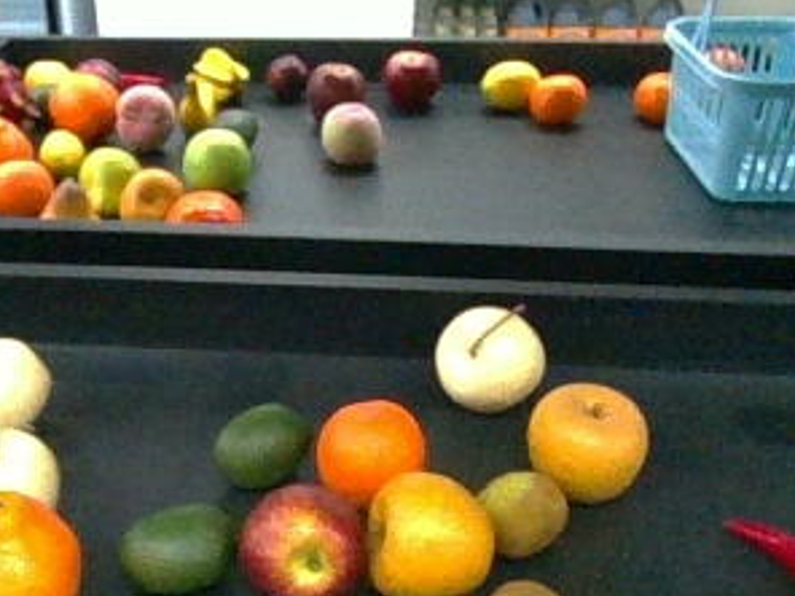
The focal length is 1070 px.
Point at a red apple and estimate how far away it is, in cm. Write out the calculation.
Location: (304, 532)
Edge pixels: (240, 546), (366, 546)
Apparent size = 366 - 240 = 126 px
Actual size ≈ 7.9 cm
Depth = focal length × actual size / apparent size = 1070 × 7.9 / 126 = 67.1 cm
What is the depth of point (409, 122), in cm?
156.3
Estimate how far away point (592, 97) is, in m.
1.660
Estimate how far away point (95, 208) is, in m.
1.206
